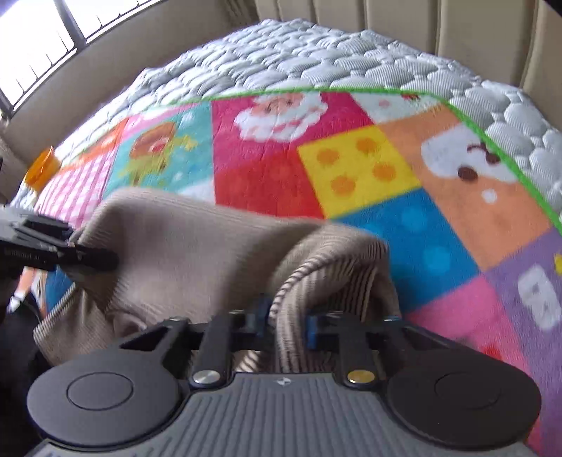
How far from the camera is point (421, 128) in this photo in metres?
0.25

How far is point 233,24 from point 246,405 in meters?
1.87

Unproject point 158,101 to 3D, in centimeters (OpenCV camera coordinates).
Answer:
(-27.4, -29.8, 47.2)

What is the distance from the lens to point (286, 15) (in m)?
0.62

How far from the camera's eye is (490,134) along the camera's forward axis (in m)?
0.23

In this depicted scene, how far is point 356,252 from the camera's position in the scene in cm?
12.9

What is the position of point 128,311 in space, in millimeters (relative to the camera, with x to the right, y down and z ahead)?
(-114, 54, 164)

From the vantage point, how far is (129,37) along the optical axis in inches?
39.97

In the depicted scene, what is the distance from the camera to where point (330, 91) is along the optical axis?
31.6 centimetres

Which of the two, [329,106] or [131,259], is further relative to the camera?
[329,106]

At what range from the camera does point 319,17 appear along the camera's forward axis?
0.53 metres

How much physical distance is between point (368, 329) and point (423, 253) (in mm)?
123

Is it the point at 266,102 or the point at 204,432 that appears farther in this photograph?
the point at 266,102

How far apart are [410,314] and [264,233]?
0.11m

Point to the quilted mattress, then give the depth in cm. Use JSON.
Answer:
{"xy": [316, 52], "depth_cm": 41.9}

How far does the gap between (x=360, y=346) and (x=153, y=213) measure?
0.16 meters

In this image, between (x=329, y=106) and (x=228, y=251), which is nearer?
(x=228, y=251)

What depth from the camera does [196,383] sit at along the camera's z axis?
0.05 m
